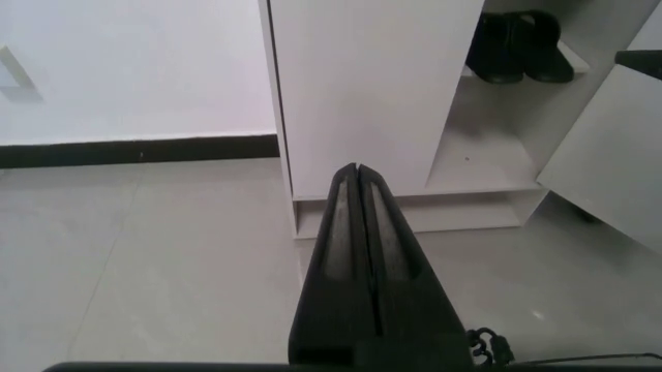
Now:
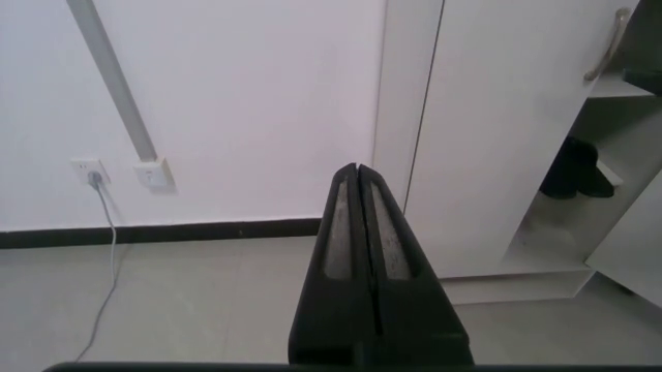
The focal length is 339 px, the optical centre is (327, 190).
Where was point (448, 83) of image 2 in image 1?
out of view
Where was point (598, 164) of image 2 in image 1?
[559, 45]
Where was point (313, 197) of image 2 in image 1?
[216, 109]
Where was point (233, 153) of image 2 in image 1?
[96, 42]
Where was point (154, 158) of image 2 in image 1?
out of view
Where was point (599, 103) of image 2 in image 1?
out of view
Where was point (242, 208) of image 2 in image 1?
[131, 122]
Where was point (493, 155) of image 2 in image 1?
out of view
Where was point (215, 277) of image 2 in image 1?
[100, 205]
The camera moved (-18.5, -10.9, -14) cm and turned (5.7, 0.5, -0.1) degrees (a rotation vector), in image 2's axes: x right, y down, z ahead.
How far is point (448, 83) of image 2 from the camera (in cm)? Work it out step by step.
Match in image 1: out of view, so can't triangulate
Estimated depth ≈ 39.5 cm
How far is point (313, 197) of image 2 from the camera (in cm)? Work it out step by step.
Match in image 1: (216, 109)
Lens distortion: small
With the camera's turn undone = (216, 109) rotated by (-5.7, -0.5, 0.1) degrees = (215, 144)
Shift in x = 215 - 313 = -98 px
Pixels from centre = 215 - 327 = -112 px
Depth = (focal length × move right - pixels from centre × move ahead) / shift = (339 × (-18.5) - (-112) × (-14)) / (-98) = (-6271.5 - 1568) / (-98) = -7839.5 / (-98) = 80.0 cm
